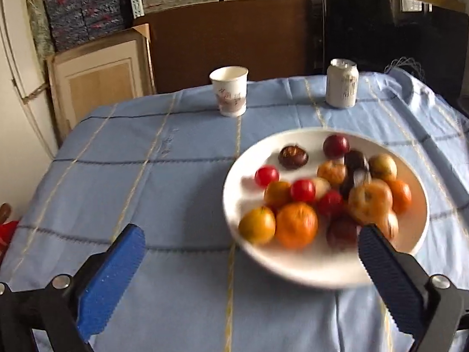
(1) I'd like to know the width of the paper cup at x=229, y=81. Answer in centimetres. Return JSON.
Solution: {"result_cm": 6.1}
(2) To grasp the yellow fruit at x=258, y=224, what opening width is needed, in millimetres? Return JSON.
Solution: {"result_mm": 38}
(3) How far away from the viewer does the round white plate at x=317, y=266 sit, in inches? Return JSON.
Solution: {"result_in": 9.7}
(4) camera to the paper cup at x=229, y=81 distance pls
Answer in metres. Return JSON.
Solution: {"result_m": 0.464}
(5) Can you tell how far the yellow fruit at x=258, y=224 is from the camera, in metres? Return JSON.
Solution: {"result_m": 0.248}
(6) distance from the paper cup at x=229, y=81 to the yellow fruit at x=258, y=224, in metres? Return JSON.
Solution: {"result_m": 0.297}
